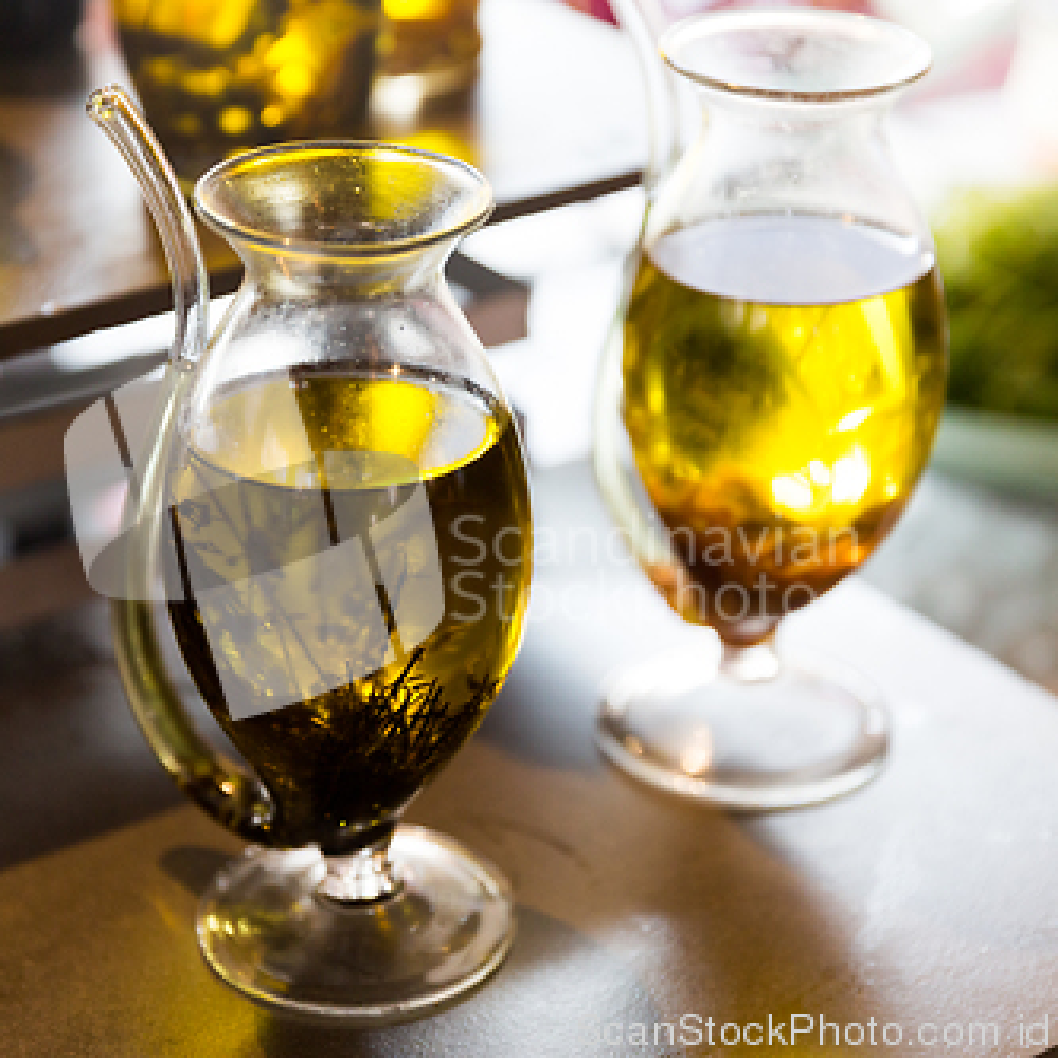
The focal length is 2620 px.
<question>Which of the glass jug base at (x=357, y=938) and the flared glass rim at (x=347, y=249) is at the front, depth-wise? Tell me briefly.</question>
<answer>The flared glass rim is the nearer one.</answer>
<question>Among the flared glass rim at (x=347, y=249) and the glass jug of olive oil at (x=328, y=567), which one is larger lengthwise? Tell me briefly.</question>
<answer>The glass jug of olive oil, at its longest.</answer>
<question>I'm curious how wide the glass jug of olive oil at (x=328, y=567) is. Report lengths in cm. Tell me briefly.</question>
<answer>About 8.5 cm across.</answer>
